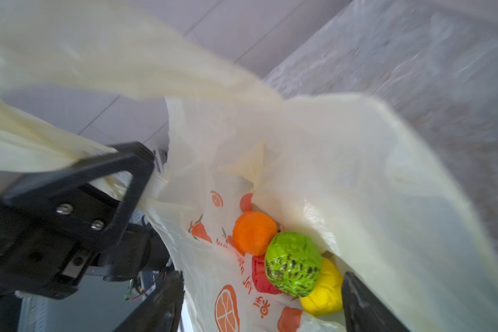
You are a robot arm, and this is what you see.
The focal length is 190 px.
| left/right shift for the yellow lemon | Right by 7 centimetres. |
| the green bumpy ball distance along gripper axis | 8 centimetres. |
| Up or down in image to aim the fingers at the yellow lemon | Down. |
| TCP to the yellow lemon along tool axis | 7 centimetres. |
| sideways offset of the green bumpy ball from fingertips | Right by 3 centimetres. |
